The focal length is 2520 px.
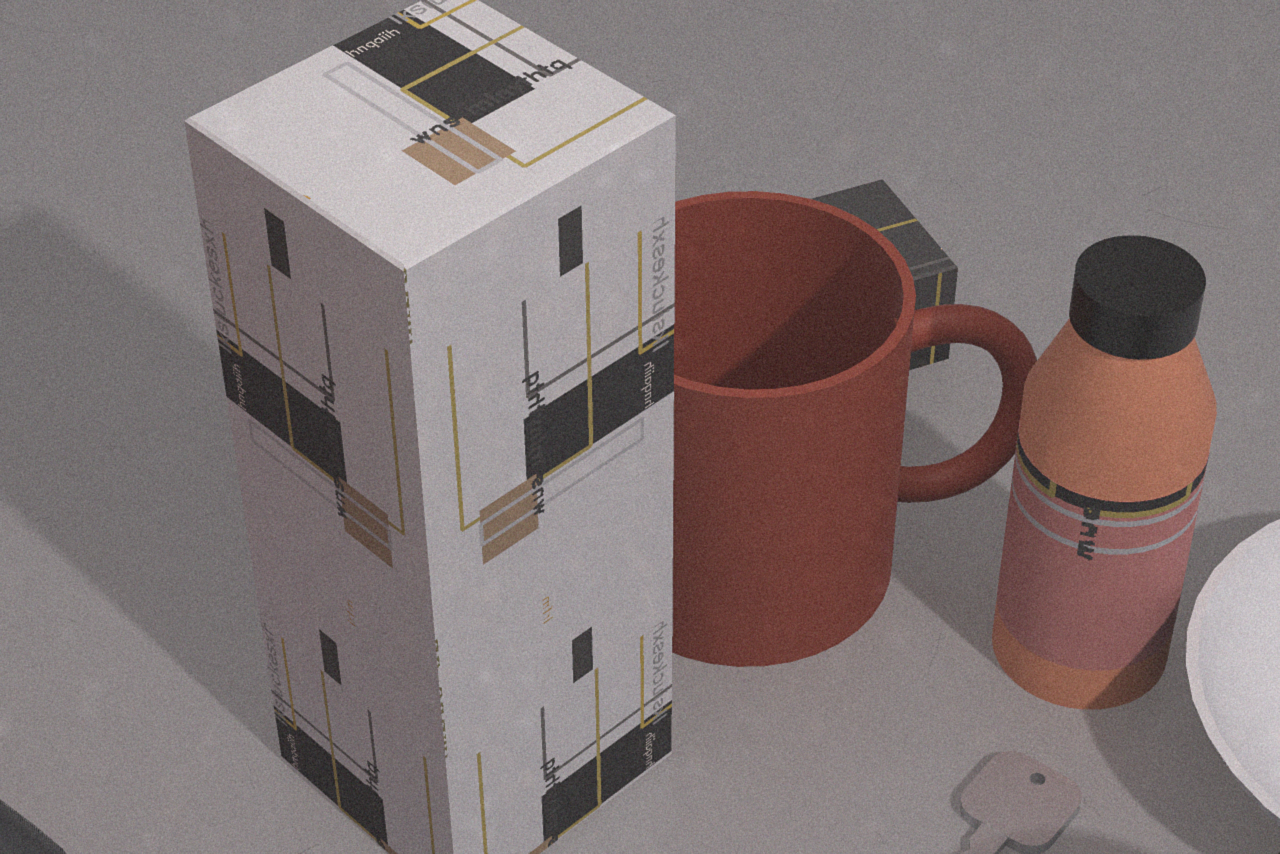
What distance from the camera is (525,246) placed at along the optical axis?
49.2 cm

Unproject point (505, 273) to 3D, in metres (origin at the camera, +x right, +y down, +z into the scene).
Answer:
(-0.026, -0.030, 0.492)

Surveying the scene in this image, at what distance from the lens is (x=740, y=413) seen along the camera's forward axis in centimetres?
60.1

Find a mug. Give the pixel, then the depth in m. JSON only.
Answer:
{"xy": [810, 450], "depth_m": 0.612}

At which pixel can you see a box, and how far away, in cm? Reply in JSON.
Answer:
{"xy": [452, 420], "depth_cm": 50.3}

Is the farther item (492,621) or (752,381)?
(752,381)

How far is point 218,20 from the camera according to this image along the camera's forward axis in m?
0.890

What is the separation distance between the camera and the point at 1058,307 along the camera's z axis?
2.526 ft

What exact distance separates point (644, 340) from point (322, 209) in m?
0.086

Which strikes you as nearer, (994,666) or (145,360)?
(994,666)

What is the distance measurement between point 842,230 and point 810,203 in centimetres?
1.1

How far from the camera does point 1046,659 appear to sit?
2.105 feet

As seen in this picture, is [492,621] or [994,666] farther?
[994,666]

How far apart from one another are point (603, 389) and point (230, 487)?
0.685ft

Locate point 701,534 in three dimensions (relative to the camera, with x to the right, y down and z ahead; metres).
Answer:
(0.015, 0.027, 0.631)

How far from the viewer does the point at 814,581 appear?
2.114 ft

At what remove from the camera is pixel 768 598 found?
0.644m

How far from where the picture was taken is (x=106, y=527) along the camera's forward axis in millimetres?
700

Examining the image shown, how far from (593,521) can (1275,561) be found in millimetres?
198
